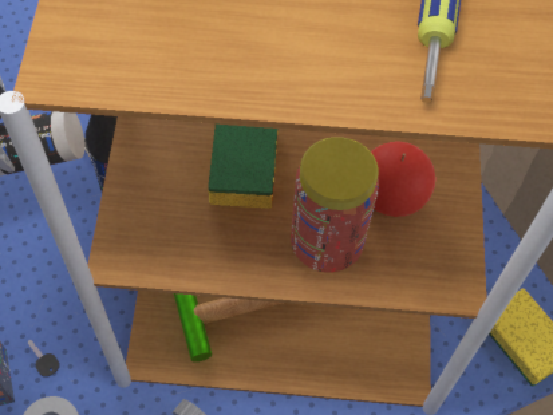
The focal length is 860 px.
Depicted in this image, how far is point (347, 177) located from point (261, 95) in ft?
0.55

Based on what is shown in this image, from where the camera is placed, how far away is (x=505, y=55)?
1.901ft

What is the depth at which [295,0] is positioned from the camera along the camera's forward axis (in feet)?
1.97

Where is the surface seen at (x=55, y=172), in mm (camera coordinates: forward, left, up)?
(1191, 308, 49)

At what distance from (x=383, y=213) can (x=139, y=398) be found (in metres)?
0.41

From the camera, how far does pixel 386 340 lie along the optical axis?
1075 millimetres

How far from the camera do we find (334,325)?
1.08 m

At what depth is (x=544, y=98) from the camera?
22.15 inches

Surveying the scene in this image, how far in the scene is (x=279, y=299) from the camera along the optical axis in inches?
31.24

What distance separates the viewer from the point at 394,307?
2.601 feet

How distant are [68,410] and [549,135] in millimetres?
683

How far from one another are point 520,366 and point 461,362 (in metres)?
0.22

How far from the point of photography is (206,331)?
1074 millimetres

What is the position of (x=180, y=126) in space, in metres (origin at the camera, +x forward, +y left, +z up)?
(0.885, 0.099, 0.083)

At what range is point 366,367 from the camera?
1.06m

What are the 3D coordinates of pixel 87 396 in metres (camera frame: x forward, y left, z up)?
(1.036, 0.229, -0.229)
